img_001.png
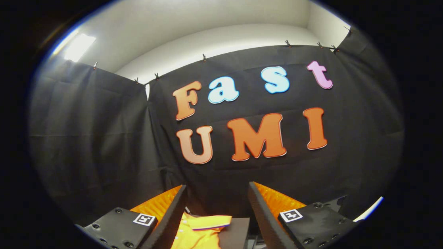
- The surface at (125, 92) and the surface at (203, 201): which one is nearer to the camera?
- The surface at (125, 92)
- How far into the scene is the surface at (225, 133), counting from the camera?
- Approx. 86.0 cm
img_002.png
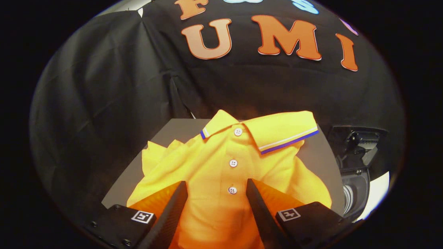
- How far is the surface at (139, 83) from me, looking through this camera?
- Approx. 58.0 cm
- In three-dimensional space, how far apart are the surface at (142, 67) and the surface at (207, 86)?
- Approx. 45.2 cm
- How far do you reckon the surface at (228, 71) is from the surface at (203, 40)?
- Approx. 28.4 cm
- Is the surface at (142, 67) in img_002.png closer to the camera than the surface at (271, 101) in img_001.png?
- Yep
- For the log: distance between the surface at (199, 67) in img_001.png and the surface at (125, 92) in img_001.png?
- Approx. 66.8 cm
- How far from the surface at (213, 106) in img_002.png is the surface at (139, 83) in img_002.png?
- Approx. 54.7 cm
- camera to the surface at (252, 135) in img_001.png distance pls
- Approx. 80.6 cm
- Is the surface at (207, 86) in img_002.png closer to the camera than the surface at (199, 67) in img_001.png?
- Yep
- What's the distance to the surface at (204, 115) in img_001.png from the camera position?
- Approx. 91.7 cm
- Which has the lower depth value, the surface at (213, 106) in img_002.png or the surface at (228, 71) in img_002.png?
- The surface at (228, 71) in img_002.png
